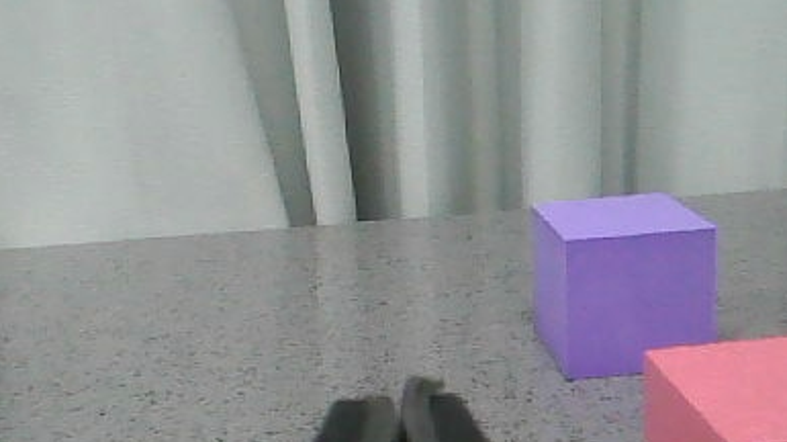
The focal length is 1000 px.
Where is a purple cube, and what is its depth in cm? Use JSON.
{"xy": [624, 262], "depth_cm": 39.5}
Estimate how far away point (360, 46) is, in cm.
66.7
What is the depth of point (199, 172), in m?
0.655
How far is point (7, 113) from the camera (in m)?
0.645
